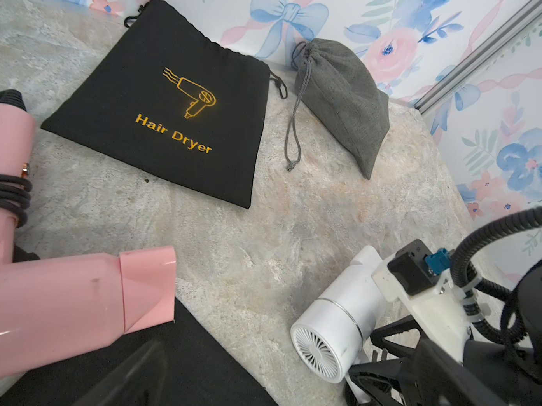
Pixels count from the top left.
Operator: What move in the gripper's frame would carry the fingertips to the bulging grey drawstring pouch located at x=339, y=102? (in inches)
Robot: 3.1 to the right; 1.3 up; 15.1 forward
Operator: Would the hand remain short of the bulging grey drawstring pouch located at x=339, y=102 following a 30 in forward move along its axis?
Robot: no
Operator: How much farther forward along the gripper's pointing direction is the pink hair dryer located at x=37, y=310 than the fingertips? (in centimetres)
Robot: 5.2
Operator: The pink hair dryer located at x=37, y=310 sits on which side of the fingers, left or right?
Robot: left
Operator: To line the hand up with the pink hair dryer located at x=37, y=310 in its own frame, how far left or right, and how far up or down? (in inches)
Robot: 6.1 to the left; 1.5 down
